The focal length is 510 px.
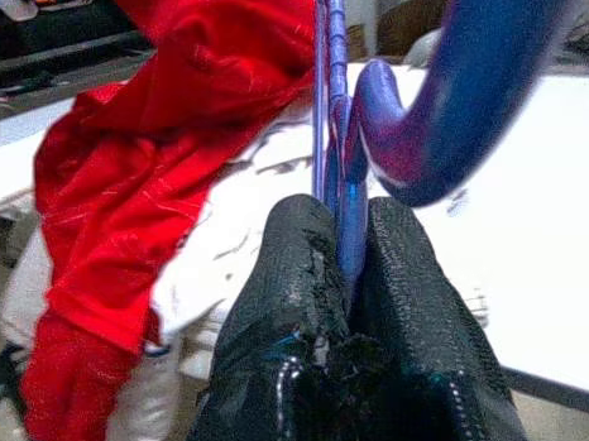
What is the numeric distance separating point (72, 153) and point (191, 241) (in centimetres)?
14.0

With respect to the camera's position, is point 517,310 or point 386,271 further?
point 517,310

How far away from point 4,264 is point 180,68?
1.133 feet

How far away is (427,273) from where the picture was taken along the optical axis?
0.071 m

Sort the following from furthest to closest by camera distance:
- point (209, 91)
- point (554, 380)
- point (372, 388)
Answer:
point (209, 91) > point (554, 380) > point (372, 388)

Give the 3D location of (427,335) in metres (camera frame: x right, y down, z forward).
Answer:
(0.016, 0.014, 0.062)

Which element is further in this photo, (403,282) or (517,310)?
(517,310)

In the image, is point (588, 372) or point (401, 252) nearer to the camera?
point (401, 252)

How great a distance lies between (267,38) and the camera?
1.136ft

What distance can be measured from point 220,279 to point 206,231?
0.146ft

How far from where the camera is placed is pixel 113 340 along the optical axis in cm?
36.3

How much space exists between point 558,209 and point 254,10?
0.296 metres

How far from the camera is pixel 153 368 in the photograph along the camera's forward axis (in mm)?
397

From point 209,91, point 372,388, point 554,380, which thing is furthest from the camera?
point 209,91

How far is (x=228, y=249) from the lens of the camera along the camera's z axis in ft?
1.241

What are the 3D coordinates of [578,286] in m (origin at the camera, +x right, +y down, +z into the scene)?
(0.186, 0.043, 0.336)

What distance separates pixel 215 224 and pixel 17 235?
0.243 meters

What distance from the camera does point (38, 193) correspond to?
437 mm

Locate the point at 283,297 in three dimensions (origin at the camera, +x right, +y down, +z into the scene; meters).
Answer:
(-0.001, 0.009, 0.064)

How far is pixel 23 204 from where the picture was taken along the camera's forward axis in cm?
52.0

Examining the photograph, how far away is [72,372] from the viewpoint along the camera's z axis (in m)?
0.387

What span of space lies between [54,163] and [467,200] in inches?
14.22

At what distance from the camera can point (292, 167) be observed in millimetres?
410
